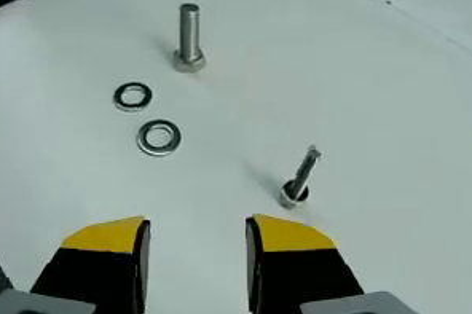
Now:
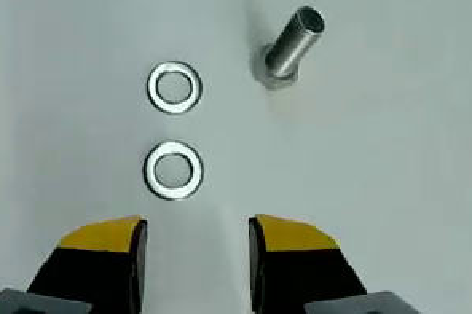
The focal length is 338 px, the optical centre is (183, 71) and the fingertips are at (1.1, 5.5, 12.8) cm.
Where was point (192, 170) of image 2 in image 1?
[171, 134]
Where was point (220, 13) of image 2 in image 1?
[139, 50]
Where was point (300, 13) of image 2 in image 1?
[182, 9]
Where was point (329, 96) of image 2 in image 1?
[233, 61]
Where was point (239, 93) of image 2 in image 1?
[175, 82]
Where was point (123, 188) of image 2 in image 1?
[126, 166]
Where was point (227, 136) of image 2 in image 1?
[183, 109]
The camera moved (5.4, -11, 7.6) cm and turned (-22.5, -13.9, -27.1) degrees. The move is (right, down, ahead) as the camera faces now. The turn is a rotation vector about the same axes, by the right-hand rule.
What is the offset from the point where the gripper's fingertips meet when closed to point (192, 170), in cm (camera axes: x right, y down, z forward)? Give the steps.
In image 1: (171, 134)
Lens distortion: small
Corrected for the turn = (171, 134) rotated by (22.5, 13.9, 27.1) degrees = (256, 11)
Shift in y = 11 - 170 = -159 px
Pixels from centre = 11 - 71 = -60 px
Depth = (focal length · move down - pixels from centre · move ahead) / shift = (338 · (-11) - (-60) · 7.6) / (-159) = (-3718 - (-456)) / (-159) = -3262 / (-159) = 20.5 cm
Right of the camera ≈ 0.6 cm
Down from the camera ≈ 6.2 cm
From the fingertips = (right, down, depth) - fingertips = (0.6, 6.2, 20.5) - (1.1, 5.5, 12.8) = (-0.5, 0.7, 7.7) cm
Between the fingers? no
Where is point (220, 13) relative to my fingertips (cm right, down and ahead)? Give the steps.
In image 1: (139, 50)
Lens distortion: small
Corrected for the turn = (139, 50) rotated by (22.5, 13.9, 27.1) degrees = (269, -90)
Shift in y = -90 - 13 = -103 px
Pixels from centre = -90 - 71 = -161 px
Depth = (focal length · move down - pixels from centre · move ahead) / shift = (338 · (-11) - (-161) · 7.6) / (-103) = (-3718 - (-1223.6)) / (-103) = -2494.4 / (-103) = 24.2 cm
Right of the camera = (x - centre x) · depth / focal length = (220 - 183) · 24.2 / 338 = 2.6 cm
Down from the camera = (y - centre y) · depth / focal length = (13 - 71) · 24.2 / 338 = -4.2 cm
From the fingertips = (right, down, depth) - fingertips = (2.6, -4.2, 24.2) - (1.1, 5.5, 12.8) = (1.5, -9.7, 11.4) cm
Between the fingers? no
